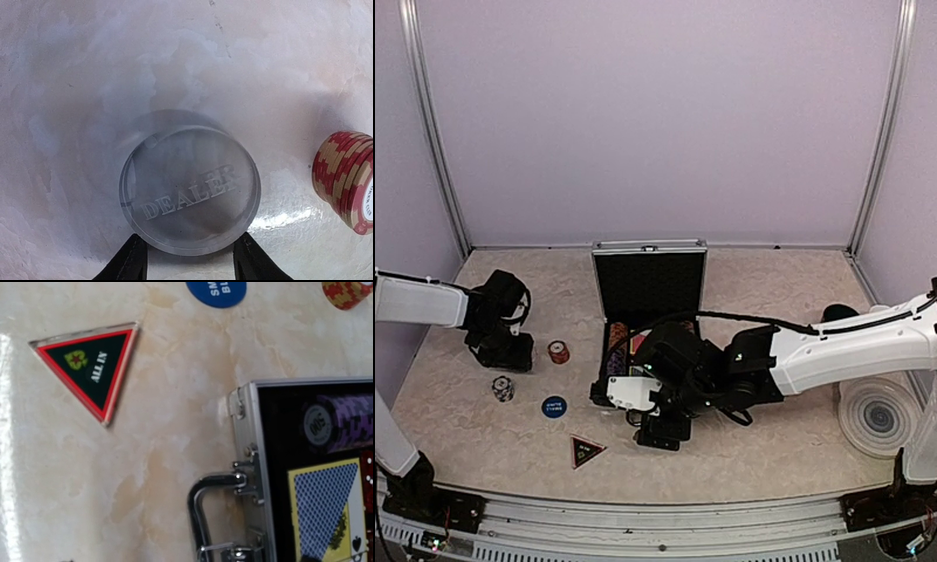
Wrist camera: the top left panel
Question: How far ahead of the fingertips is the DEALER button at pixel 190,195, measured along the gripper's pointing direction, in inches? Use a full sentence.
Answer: For the fingertips to be even with the DEALER button at pixel 190,195, the arm must advance 0.3 inches.

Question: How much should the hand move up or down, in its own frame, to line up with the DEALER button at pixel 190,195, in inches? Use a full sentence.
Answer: Measured in the wrist cam image, the DEALER button at pixel 190,195's vertical distance from the end effector's aim line is 1.0 inches up.

